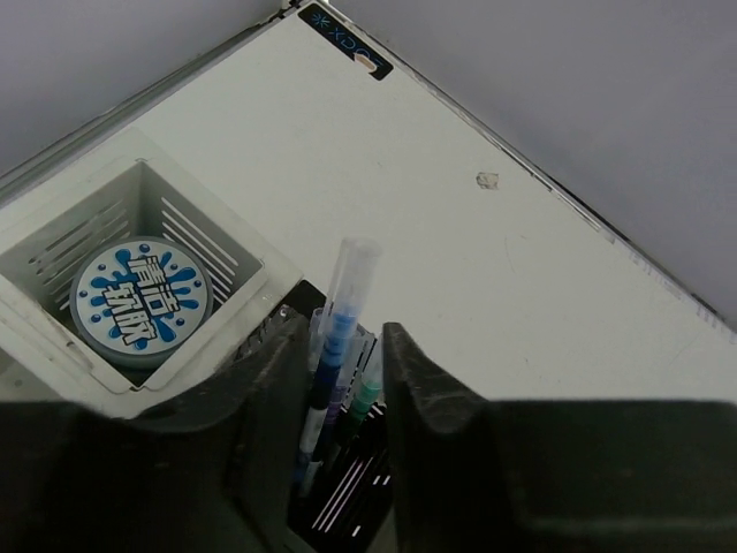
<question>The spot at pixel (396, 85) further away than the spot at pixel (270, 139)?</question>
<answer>yes</answer>
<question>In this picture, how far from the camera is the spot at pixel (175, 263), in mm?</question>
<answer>228 millimetres</answer>
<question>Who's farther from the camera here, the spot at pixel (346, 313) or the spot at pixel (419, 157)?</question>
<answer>the spot at pixel (419, 157)</answer>
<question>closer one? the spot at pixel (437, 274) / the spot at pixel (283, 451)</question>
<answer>the spot at pixel (283, 451)</answer>
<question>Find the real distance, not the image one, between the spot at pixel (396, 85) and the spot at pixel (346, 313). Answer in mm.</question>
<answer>396 millimetres</answer>
